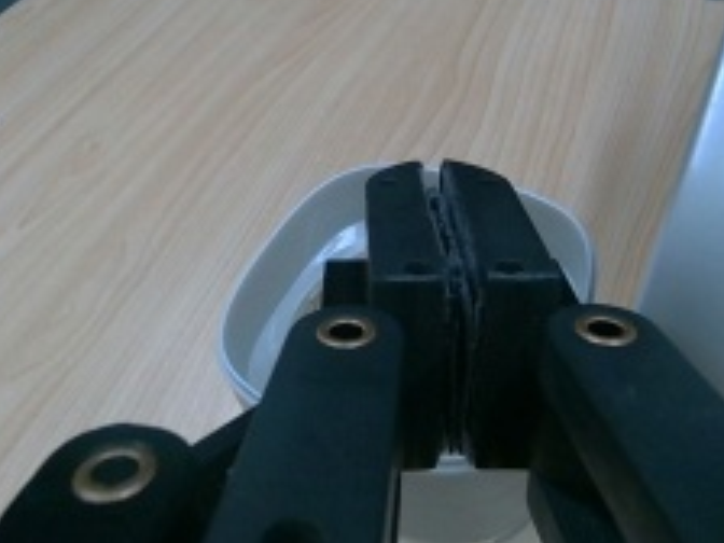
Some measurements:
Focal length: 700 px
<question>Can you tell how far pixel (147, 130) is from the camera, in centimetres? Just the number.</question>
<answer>38.4</answer>
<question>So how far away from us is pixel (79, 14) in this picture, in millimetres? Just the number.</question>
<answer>485</answer>
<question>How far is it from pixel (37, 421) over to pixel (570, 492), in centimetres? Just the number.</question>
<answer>24.5</answer>
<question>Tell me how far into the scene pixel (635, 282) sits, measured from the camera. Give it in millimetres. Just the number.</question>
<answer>269</answer>
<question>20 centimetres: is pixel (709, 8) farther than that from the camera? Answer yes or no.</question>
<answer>yes</answer>
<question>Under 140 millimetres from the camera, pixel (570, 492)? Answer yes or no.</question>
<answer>yes</answer>
